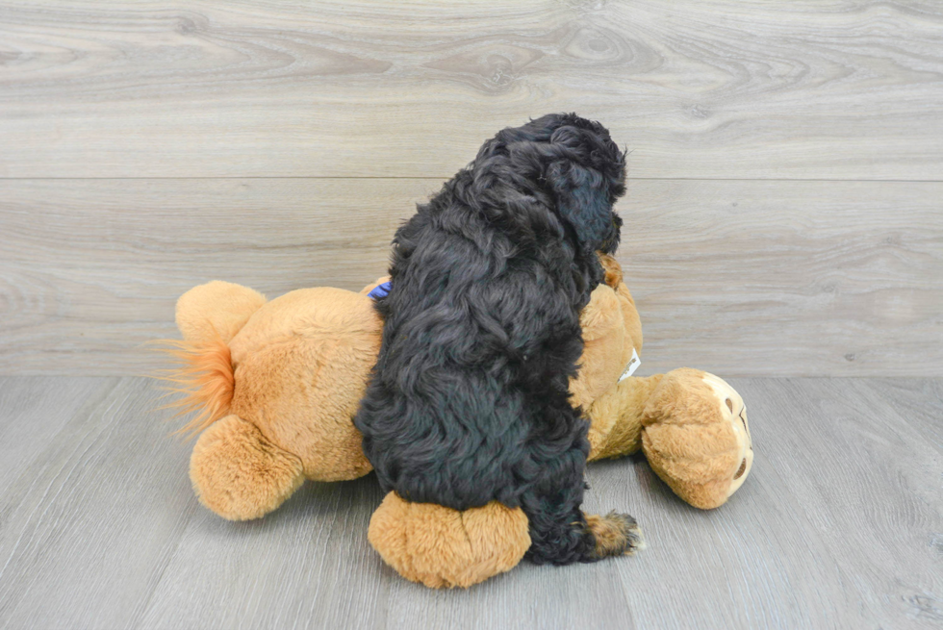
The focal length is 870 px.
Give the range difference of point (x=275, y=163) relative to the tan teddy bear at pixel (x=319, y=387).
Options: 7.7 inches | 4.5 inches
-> 7.7 inches
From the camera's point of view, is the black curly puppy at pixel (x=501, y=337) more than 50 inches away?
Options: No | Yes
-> No
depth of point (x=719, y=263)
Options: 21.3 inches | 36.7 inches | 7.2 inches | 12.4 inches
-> 36.7 inches
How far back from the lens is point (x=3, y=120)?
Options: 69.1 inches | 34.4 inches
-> 34.4 inches
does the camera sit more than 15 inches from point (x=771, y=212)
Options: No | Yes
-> Yes
